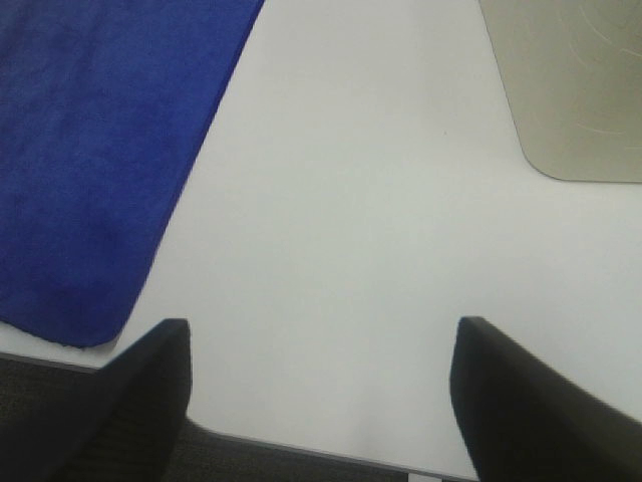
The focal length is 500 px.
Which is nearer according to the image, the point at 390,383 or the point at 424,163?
the point at 390,383

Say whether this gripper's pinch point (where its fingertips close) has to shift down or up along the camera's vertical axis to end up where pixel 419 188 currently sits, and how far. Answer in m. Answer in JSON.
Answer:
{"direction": "up", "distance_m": 0.060}

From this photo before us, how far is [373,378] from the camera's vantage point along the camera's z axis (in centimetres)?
32.1

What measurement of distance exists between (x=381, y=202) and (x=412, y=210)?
0.98 inches

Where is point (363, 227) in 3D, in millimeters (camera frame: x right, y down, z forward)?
(32, 3, 380)

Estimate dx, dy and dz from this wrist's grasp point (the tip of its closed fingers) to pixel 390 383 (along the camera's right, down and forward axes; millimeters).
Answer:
(44, 70, 200)

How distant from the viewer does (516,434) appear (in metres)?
0.089

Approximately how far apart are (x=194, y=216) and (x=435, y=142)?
20.9cm

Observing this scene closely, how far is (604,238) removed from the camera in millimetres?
382

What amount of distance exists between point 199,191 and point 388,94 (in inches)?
7.55

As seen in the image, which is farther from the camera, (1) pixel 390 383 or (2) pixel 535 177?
(2) pixel 535 177

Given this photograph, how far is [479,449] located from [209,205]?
0.311 meters

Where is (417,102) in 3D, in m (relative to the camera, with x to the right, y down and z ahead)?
(0.087, -0.108, 0.451)

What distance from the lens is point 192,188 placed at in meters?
0.394

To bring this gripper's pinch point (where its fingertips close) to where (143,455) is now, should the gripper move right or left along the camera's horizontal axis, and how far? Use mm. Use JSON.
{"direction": "left", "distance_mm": 32}

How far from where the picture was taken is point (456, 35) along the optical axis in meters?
0.501

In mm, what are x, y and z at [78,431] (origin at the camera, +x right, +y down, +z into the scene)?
(-34, 29, 72)

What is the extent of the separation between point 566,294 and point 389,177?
154 mm

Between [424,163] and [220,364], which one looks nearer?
[220,364]

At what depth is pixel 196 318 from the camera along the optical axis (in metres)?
0.338

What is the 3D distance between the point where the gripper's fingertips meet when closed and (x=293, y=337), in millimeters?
218

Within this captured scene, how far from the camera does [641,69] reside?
0.309m

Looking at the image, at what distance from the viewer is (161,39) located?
0.481 meters

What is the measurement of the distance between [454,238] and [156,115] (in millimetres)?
267

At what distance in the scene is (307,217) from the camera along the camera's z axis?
0.383 m
